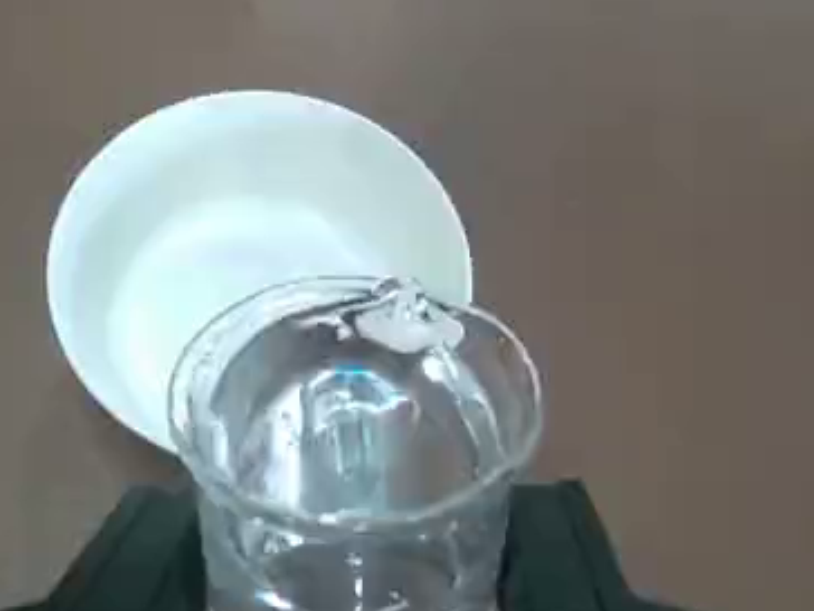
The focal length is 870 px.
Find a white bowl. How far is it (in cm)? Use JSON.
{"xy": [231, 195], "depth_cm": 29.1}
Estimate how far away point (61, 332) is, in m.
0.23
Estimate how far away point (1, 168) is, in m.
0.29
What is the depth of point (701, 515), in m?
0.28
